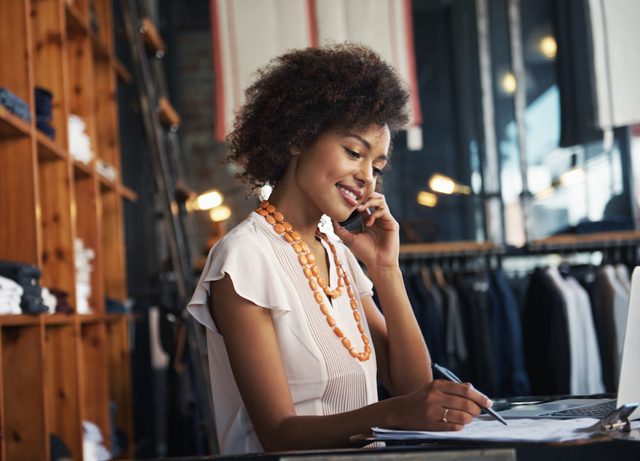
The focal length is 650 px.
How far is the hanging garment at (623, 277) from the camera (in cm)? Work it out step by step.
Edge pixels: (618, 263), (628, 295)
Actual span ≈ 17.5 cm
Span in pixels = √((628 − 618)² + (295 − 263)²) = 34 px
Distance = focal length × actual span / span in pixels = 650 × 17.5 / 34 = 334.6 cm
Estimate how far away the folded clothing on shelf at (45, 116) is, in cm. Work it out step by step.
Edge pixels: (42, 87), (45, 134)
Actual span ≈ 18.1 cm
Span in pixels = √((45 − 42)² + (134 − 87)²) = 47 px
Distance = focal length × actual span / span in pixels = 650 × 18.1 / 47 = 250.3 cm
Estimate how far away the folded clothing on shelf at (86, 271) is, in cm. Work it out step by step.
Edge pixels: (80, 238), (83, 314)
Actual span ≈ 35.6 cm
Span in pixels = √((83 − 80)² + (314 − 238)²) = 76 px
Distance = focal length × actual span / span in pixels = 650 × 35.6 / 76 = 304.5 cm
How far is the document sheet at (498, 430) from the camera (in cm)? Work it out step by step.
Edge pixels: (373, 433), (588, 433)
Actual span ≈ 28.2 cm
Span in pixels = 588 − 373 = 215 px
Distance = focal length × actual span / span in pixels = 650 × 28.2 / 215 = 85.3 cm
